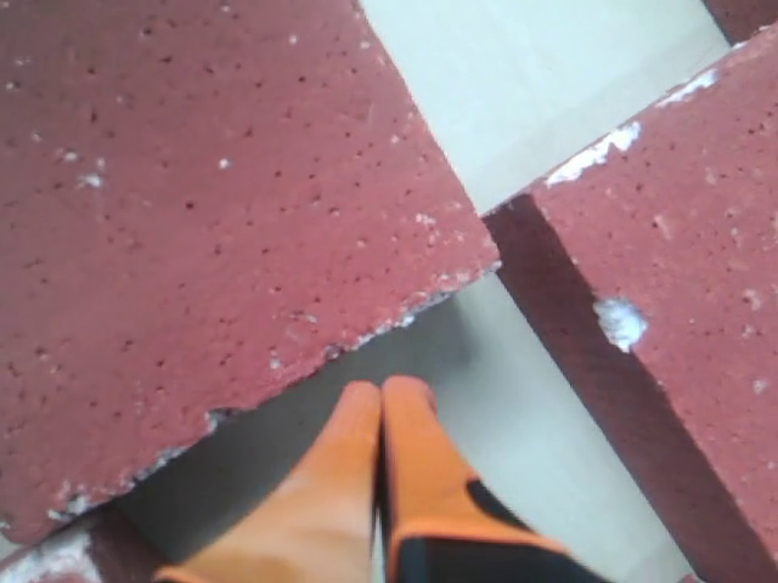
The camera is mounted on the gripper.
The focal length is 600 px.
For the arm to point straight at the brick at (x=234, y=201), its up/down shift in the gripper's own frame is thirty-nine millimetres up.
The remaining forward travel before the fingers are even with the brick at (x=234, y=201) is twenty-nine millimetres.
To line the gripper up with the brick at (x=234, y=201), it needs to move thirty-three millimetres left.
